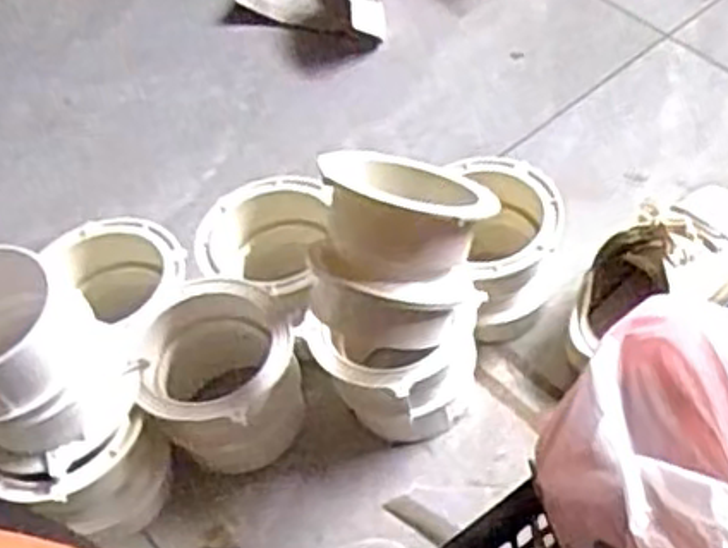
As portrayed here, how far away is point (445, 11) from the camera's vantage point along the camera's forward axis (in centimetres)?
131.1

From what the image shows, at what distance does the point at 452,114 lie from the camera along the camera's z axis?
1.187 metres

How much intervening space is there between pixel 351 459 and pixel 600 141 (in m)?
0.469

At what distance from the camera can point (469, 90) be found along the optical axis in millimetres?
1228

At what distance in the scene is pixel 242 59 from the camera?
50.80 inches

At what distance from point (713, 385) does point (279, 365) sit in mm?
394

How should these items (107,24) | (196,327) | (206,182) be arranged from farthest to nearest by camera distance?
(107,24) → (206,182) → (196,327)

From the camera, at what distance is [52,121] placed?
49.42 inches

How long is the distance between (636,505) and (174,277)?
1.731 ft

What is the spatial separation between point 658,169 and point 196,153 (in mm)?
523

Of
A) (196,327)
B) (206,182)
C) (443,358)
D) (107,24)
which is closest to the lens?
(443,358)

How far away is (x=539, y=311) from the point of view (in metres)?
0.944

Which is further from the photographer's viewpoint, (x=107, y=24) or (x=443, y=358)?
(x=107, y=24)

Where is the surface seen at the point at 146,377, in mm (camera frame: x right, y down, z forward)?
(-175, 86, 853)

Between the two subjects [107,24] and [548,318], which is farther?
[107,24]

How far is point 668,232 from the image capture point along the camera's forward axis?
913 mm

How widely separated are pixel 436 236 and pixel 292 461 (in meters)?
0.288

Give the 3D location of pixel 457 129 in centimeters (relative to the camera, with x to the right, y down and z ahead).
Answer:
(11.0, -16.5, 116.9)

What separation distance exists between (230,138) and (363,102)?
159 millimetres

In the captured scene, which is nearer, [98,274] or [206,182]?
[98,274]

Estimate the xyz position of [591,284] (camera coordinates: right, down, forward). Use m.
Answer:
(0.213, 0.009, 0.922)

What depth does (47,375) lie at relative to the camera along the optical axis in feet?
2.496

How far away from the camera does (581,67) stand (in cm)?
121.5
